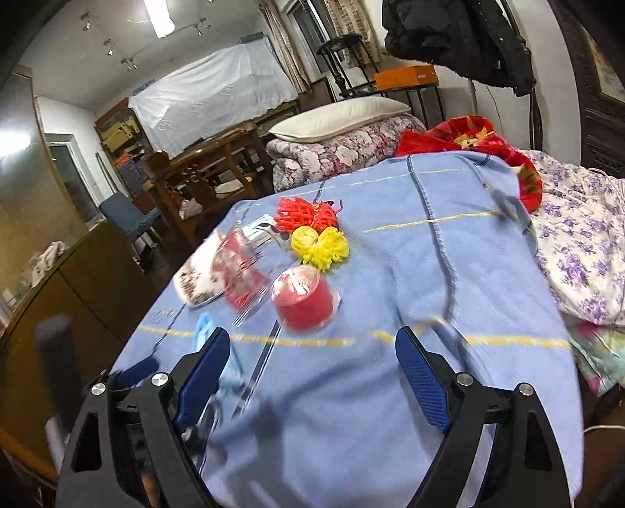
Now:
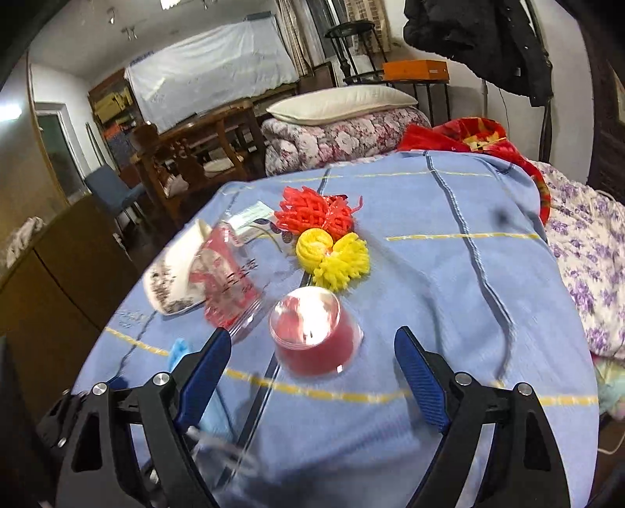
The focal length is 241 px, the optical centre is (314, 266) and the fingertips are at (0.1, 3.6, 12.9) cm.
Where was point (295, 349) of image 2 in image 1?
[287, 306]
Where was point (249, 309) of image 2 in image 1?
[258, 291]
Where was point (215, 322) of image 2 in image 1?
[232, 301]
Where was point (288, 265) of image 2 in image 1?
[289, 259]
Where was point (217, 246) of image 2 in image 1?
[232, 246]
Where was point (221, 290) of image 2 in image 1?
[235, 275]
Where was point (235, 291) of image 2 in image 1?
[246, 277]
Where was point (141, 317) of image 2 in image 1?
[171, 312]
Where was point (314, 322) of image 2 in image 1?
[301, 286]
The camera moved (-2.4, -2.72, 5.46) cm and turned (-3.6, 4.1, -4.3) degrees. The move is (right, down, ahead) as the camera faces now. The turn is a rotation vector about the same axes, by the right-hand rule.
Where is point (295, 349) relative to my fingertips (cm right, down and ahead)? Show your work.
In image 1: (287, 306)
Lens distortion: small
With the camera's turn undone = (287, 306) rotated by (3.6, -4.1, 4.3) degrees = (267, 288)
Shift in y = 288 - 349 = -61 px
Pixels from centre = 288 - 266 = 22 px
Depth = (focal length * move down - pixels from centre * move ahead) / shift = (241 * (-2.72) - 22 * 5.46) / (-61) = (-655.52 - 120.12) / (-61) = -775.64 / (-61) = 12.7 cm
Right of the camera ~ -1.0 cm
Down from the camera ~ 4.6 cm
Offset = (right, down, depth) - fingertips = (-1.0, 4.6, 12.7) - (0.1, 3.6, 12.9) = (-1.1, 1.0, -0.2) cm
Between the fingers? yes
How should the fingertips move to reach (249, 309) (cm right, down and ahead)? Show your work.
In image 1: (258, 291)
Lens distortion: small
With the camera's turn undone = (258, 291) rotated by (3.6, -4.1, 4.3) degrees = (239, 271)
Shift in y = 271 - 309 = -38 px
Pixels from centre = 271 - 266 = 5 px
Depth = (focal length * move down - pixels from centre * move ahead) / shift = (241 * (-2.72) - 5 * 5.46) / (-38) = (-655.52 - 27.3) / (-38) = -682.82 / (-38) = 18.0 cm
Right of the camera ~ -5.0 cm
Down from the camera ~ 3.3 cm
Offset = (right, down, depth) - fingertips = (-5.0, 3.3, 18.0) - (0.1, 3.6, 12.9) = (-5.1, -0.3, 5.1) cm
Between the fingers? no
